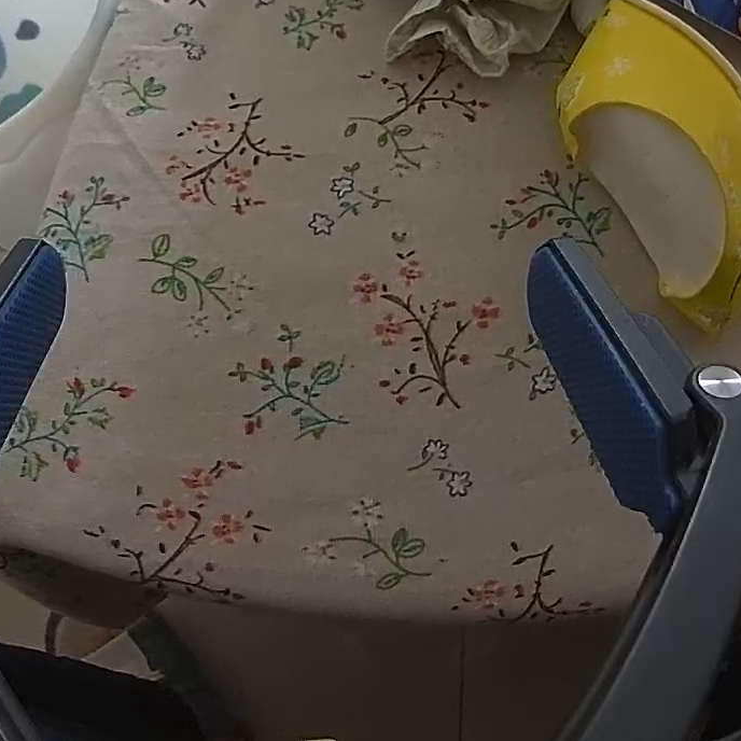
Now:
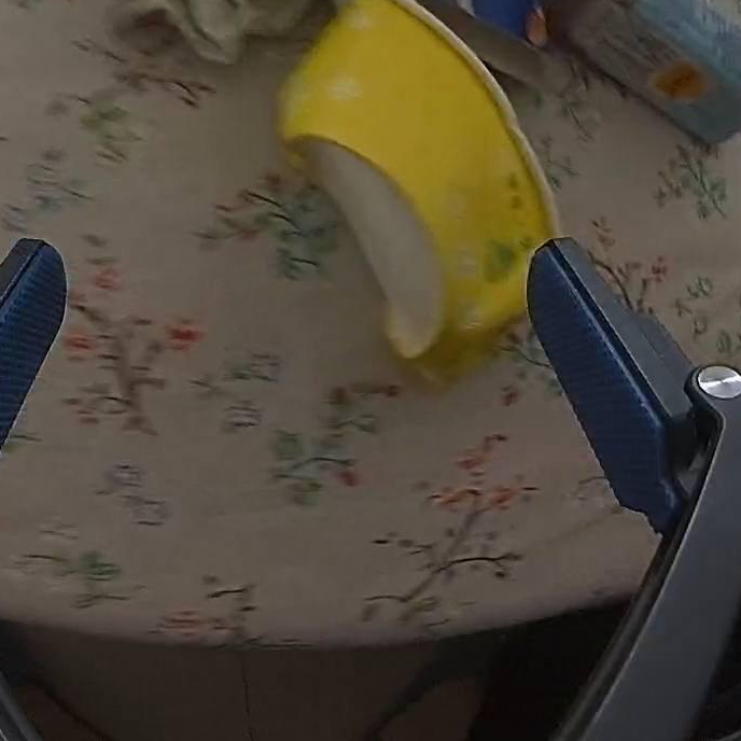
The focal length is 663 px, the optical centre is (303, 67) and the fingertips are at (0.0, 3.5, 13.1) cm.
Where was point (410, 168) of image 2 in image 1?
[687, 117]
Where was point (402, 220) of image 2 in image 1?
[684, 162]
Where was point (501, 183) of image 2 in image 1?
out of view
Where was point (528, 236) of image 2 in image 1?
out of view
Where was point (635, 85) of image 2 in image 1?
out of view
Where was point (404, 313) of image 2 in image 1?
[678, 268]
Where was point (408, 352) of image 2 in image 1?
[687, 295]
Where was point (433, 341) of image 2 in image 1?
[712, 274]
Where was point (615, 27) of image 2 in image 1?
out of view
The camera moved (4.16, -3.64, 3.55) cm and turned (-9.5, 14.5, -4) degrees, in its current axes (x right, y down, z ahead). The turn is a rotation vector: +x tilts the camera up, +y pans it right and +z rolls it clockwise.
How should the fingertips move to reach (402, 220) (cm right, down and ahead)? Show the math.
Same point in image 1: (684, 162)
Lens distortion: too large to triangulate
Estimated depth: about 17.0 cm
Right of the camera = (x - centre x) * depth / focal length = (402 - 303) * 17.0 / 663 = 2.5 cm
Down from the camera = (y - centre y) * depth / focal length = (220 - 67) * 17.0 / 663 = 3.9 cm
From the fingertips = (right, down, depth) - fingertips = (2.5, 3.9, 17.0) - (0.0, 3.5, 13.1) = (2.5, 0.4, 3.9) cm
Would closing now pinch that exact spot? no
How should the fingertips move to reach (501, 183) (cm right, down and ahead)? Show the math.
Same point in image 1: out of view, so can't triangulate
Estimated depth: about 19.8 cm
Right of the camera: about 6.2 cm
Down from the camera: about 3.6 cm
From the fingertips = (right, down, depth) - fingertips = (6.2, 3.6, 19.8) - (0.0, 3.5, 13.1) = (6.2, 0.1, 6.7) cm
Would closing now pinch that exact spot? no
